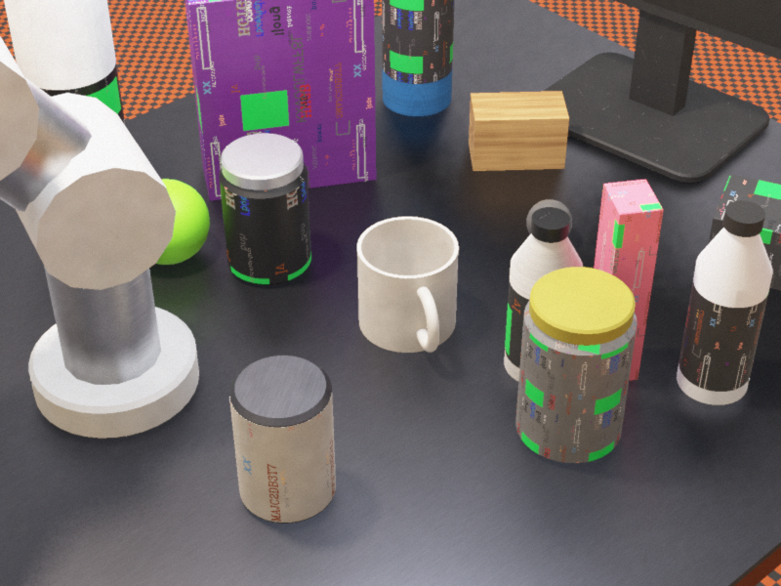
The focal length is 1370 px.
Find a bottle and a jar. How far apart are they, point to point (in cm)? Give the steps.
Bottle: pixel (726, 309), depth ≈ 106.7 cm
Jar: pixel (575, 364), depth ≈ 100.8 cm
Gap across the image ≈ 13.2 cm
Depth gap = 106.7 − 100.8 = 5.9 cm
Distance = √(gap across the image² + depth gap²) = √(13.2² + 5.9²) = 14.5 cm
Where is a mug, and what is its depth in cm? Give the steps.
Location: (407, 299)
Edges: (407, 217), (407, 352)
Apparent size = 352 − 217 = 135 px
Real size ≈ 11.8 cm
Distance from the camera = focal length × real size / apparent size = 1370 × 11.8 / 135 = 119.7 cm
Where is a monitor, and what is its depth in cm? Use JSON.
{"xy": [661, 91], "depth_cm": 145.2}
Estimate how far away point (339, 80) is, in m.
1.303
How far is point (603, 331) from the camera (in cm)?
99.4
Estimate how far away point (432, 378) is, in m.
1.157
